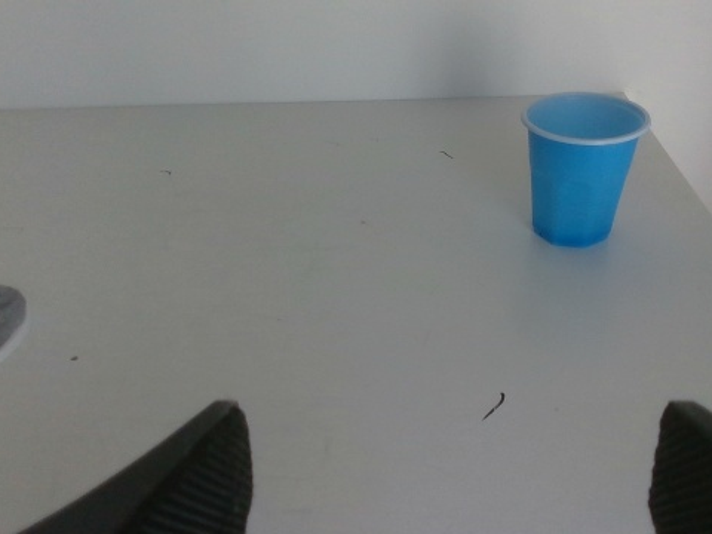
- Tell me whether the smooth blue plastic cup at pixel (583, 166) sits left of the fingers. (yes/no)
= No
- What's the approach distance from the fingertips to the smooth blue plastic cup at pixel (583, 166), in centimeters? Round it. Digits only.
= 27
